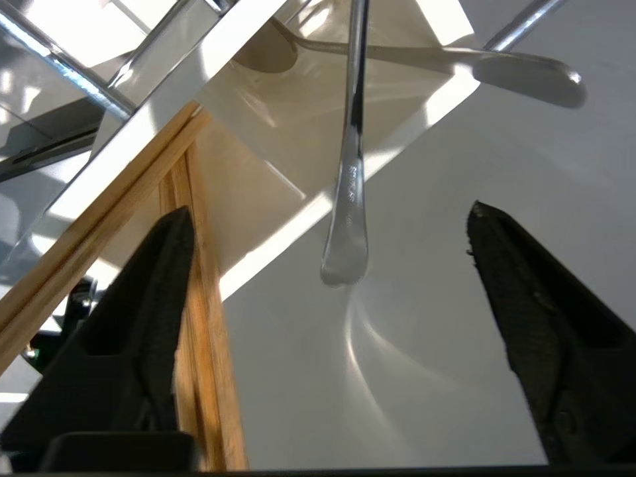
Would you say the surface at (267, 138) is behind the wooden chopsticks near (75, 265), depth-wise, from the camera's view? Write 1 for yes and 0 for no.
1
How much distance separates the camera from the surface at (570, 196) (cm)? Spell it out.
Sixteen centimetres.
Going by depth from the camera, is the surface at (83, 397) the nearer one relative to the surface at (317, 200)? Write 1 for yes and 0 for no.
1
Now find how far the wooden chopsticks near (75, 265) is from the surface at (570, 196). Answer in cm. Spell it out.
Eighteen centimetres.
I'd like the distance from the camera to the surface at (603, 122). Answer in cm. Spell it out.
Seventeen centimetres.
Measure the straight-line distance from the surface at (603, 122) to the surface at (83, 397). Answer in cm. Spell it out.
Nineteen centimetres.
